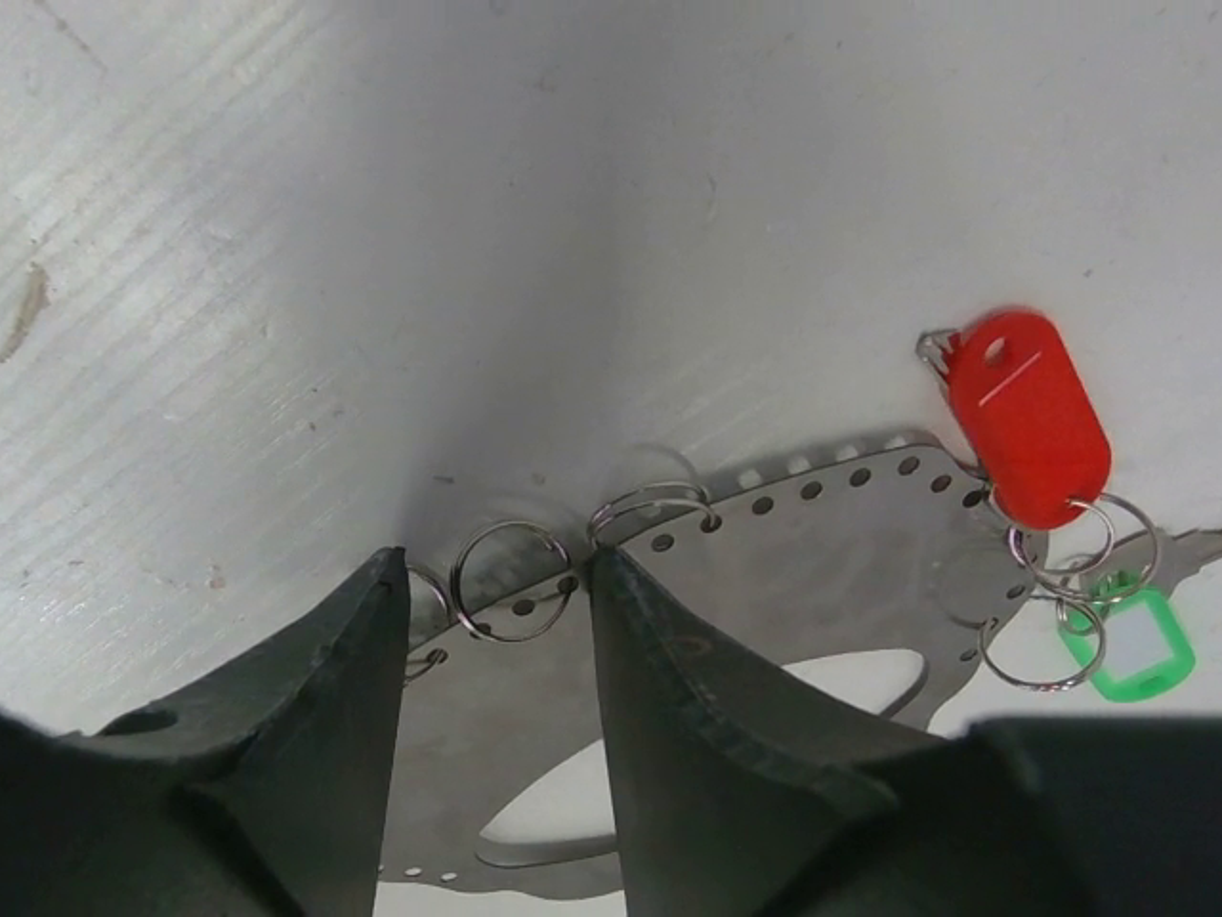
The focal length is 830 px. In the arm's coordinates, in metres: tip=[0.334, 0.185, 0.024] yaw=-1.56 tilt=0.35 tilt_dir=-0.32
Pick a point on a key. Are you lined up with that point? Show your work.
Key: pixel (1192, 549)
Spot straight below the gripper: (493, 537)
Error right in the image ≈ 0.155 m
Error up in the image ≈ -0.019 m
Image right, in the arm's axes = (cos(yaw), sin(yaw)) = (cos(-1.56), sin(-1.56)) = (0.011, -1.000)
Image up, in the arm's axes = (-sin(yaw), cos(yaw)) = (1.000, 0.011)
Move = error right · image right + error up · image up = 0.155 · (0.011, -1.000) + (-0.019) · (1.000, 0.011) = (-0.017, -0.155) m
Goal = tip + move = (0.334, 0.185) + (-0.017, -0.155) = (0.317, 0.030) m
Length of the move = √((-0.017)² + (-0.155)²) = 0.156 m
Lined up (within 0.02 m)? 0.156 ≥ 0.02, so no
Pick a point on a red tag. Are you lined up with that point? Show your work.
Red tag: pixel (1018, 400)
Spot straight below the gripper: (493, 537)
Error right in the image ≈ 0.095 m
Error up in the image ≈ 0.025 m
Image right, in the arm's axes = (cos(yaw), sin(yaw)) = (cos(-1.56), sin(-1.56)) = (0.011, -1.000)
Image up, in the arm's axes = (-sin(yaw), cos(yaw)) = (1.000, 0.011)
Move = error right · image right + error up · image up = 0.095 · (0.011, -1.000) + 0.025 · (1.000, 0.011) = (0.026, -0.095) m
Goal = tip + move = (0.334, 0.185) + (0.026, -0.095) = (0.360, 0.090) m
Length of the move = √(0.026² + (-0.095)²) = 0.098 m
Lined up (within 0.02 m)? 0.098 ≥ 0.02, so no
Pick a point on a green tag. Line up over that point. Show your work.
Green tag: pixel (1148, 663)
Spot straight below the gripper: (493, 537)
Error right in the image ≈ 0.160 m
Error up in the image ≈ -0.055 m
Image right, in the arm's axes = (cos(yaw), sin(yaw)) = (cos(-1.56), sin(-1.56)) = (0.011, -1.000)
Image up, in the arm's axes = (-sin(yaw), cos(yaw)) = (1.000, 0.011)
Move = error right · image right + error up · image up = 0.160 · (0.011, -1.000) + (-0.055) · (1.000, 0.011) = (-0.053, -0.161) m
Goal = tip + move = (0.334, 0.185) + (-0.053, -0.161) = (0.281, 0.024) m
Length of the move = √((-0.053)² + (-0.161)²) = 0.169 m
Lined up before moving (within 0.02 m)? 0.169 ≥ 0.02, so no
